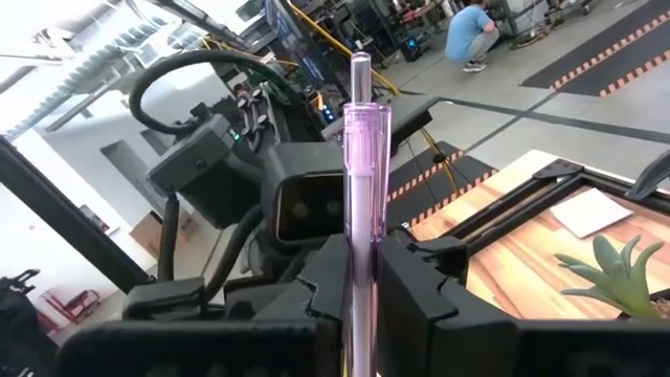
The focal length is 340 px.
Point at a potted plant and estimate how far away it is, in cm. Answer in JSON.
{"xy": [620, 288], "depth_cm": 20.3}
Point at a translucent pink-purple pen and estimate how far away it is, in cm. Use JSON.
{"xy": [366, 147], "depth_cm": 10.3}
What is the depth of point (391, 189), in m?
2.906
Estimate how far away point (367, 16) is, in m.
5.014
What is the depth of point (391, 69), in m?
6.151
